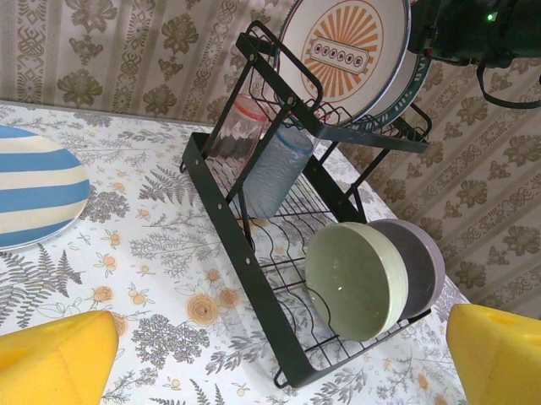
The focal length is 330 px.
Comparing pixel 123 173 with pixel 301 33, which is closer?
pixel 301 33

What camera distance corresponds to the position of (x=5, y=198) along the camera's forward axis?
1.235 ft

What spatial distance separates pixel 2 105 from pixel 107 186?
200 mm

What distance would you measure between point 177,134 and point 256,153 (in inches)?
11.57

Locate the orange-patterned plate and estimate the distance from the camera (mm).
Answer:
(342, 52), 408 mm

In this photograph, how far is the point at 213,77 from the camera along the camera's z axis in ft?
2.221

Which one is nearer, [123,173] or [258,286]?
[258,286]

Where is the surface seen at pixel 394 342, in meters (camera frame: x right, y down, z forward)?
(0.196, 0.226, 0.531)

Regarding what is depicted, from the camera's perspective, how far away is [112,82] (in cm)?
58.1

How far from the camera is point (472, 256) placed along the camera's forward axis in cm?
77.7

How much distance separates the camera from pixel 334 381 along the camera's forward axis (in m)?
0.429

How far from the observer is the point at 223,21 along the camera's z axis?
60.0 centimetres

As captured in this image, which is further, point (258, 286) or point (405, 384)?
point (405, 384)

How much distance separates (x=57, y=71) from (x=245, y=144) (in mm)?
329

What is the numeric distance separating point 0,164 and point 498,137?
2.961 ft

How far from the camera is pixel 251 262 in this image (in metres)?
0.415

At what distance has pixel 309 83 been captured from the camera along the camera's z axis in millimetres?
450

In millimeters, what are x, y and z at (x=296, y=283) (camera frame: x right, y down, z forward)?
(34, 119, 485)
